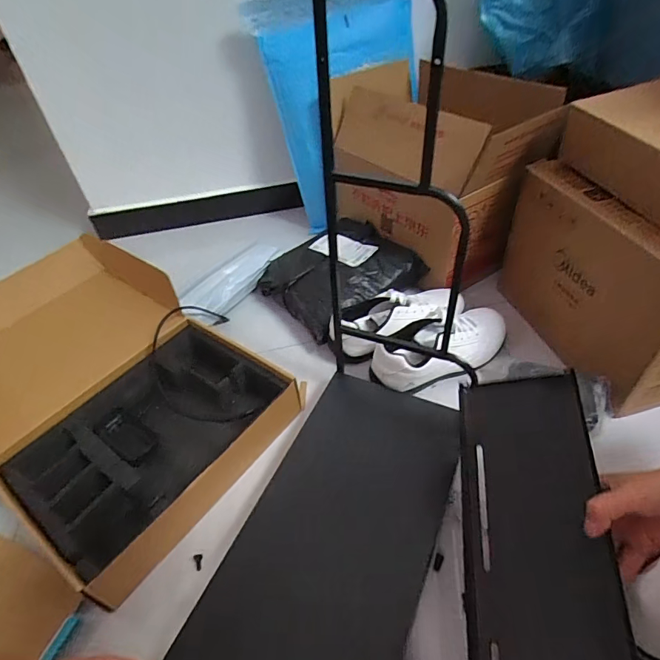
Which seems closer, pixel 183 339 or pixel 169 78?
pixel 183 339

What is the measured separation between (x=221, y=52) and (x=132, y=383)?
2.187ft

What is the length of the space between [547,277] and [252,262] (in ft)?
1.840

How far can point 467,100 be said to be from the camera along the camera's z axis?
809 mm

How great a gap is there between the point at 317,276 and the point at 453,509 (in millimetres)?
475

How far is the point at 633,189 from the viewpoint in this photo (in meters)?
0.763

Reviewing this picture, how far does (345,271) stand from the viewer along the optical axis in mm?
842

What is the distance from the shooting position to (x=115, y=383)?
0.702m

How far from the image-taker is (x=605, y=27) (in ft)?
2.919

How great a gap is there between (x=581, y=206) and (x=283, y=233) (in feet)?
2.370

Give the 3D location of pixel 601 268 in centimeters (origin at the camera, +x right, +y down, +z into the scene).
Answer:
(40.1, -9.0, 64.3)

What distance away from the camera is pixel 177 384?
0.723 metres

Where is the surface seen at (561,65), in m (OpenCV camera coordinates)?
(0.466, -0.533, 0.878)

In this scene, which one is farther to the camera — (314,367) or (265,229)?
(265,229)

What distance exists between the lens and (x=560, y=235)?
27.16 inches

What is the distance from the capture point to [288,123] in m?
1.008

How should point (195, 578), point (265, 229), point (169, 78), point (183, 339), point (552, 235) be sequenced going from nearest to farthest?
point (195, 578), point (552, 235), point (183, 339), point (169, 78), point (265, 229)

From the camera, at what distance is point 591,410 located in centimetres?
62.2

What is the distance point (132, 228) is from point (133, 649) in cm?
94.7

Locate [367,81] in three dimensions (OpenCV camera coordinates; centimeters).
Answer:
(7.5, -49.9, 87.4)

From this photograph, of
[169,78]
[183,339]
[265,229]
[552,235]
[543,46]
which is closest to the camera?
[552,235]

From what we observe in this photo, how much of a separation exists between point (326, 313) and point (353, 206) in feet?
0.963

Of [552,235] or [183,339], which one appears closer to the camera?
[552,235]
